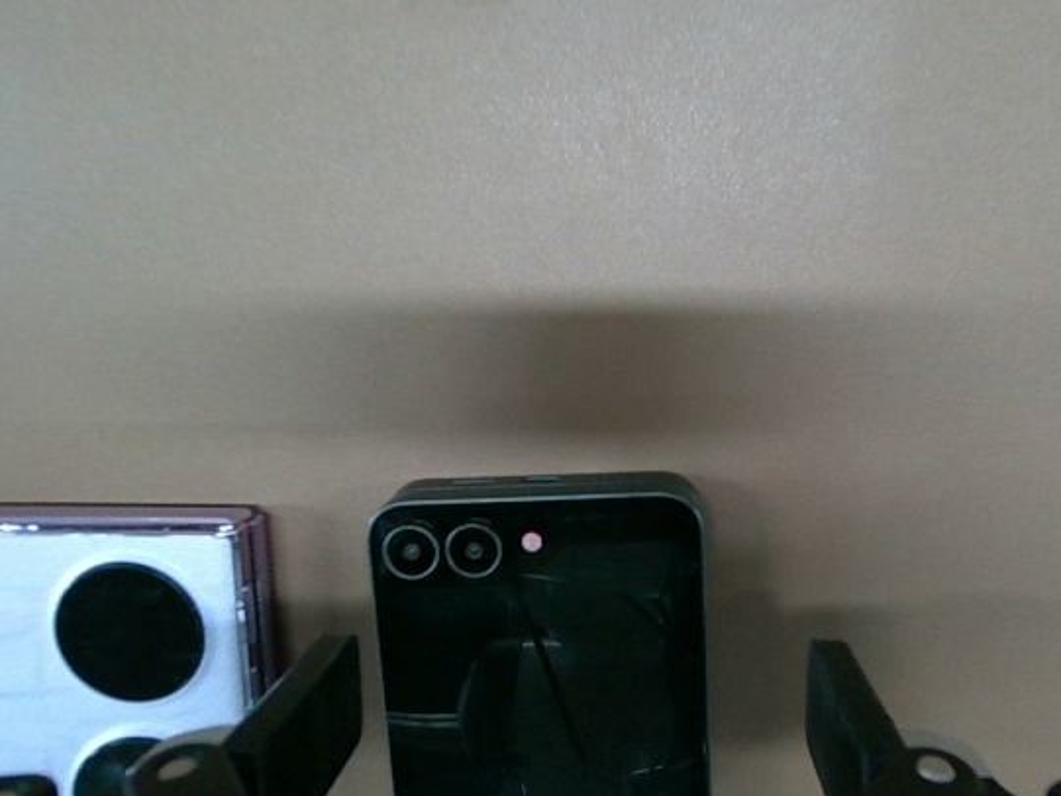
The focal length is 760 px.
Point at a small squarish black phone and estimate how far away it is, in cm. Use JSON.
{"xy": [540, 655], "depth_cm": 15.6}
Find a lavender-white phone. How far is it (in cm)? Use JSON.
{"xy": [128, 647], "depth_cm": 16.2}
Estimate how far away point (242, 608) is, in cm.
16.2
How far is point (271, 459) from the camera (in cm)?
16.9
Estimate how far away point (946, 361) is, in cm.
16.5
